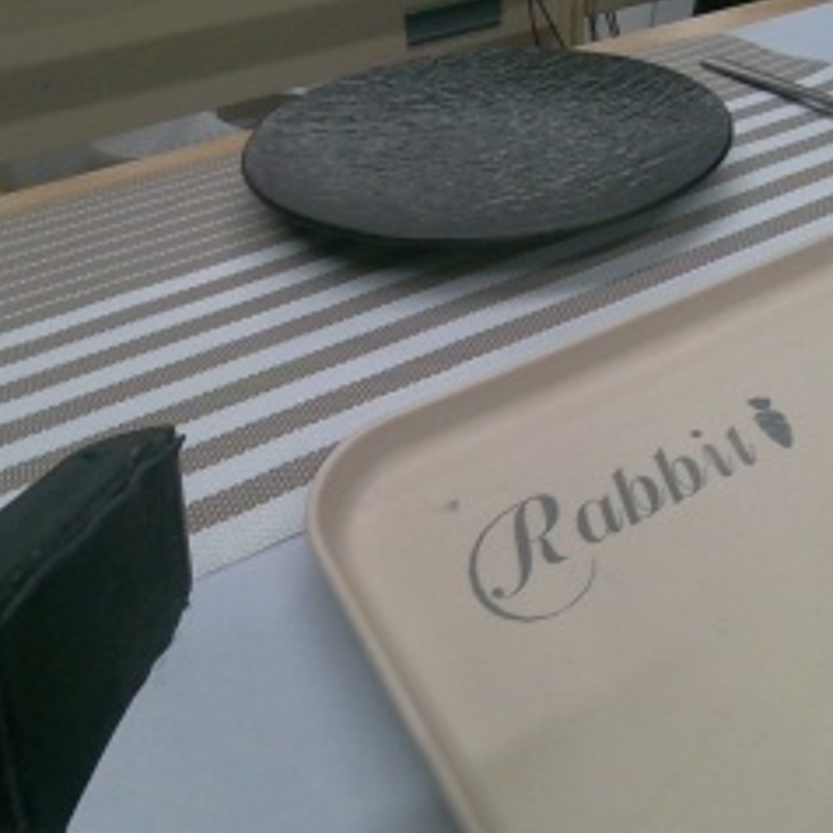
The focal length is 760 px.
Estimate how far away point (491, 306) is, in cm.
26.1
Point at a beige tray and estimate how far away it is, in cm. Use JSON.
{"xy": [670, 691], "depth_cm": 15.0}
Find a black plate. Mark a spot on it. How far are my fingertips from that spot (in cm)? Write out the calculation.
Where the fingertips would meet: at (504, 462), depth ≈ 11.4 cm
Black plate: at (502, 141), depth ≈ 35.0 cm
Ahead = object depth - fingertip depth = 35.0 - 11.4 = 23.6 cm
Right of the fingertips ≈ 1.9 cm
Down from the fingertips ≈ -13.2 cm
Straight-line distance = √(ahead² + right² + down²) = √(23.6² + 1.9² + (-13.2)²) = 27.1 cm
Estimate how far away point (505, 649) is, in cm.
16.0
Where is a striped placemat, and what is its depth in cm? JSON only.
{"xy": [145, 309], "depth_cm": 28.0}
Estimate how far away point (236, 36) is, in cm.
130.7
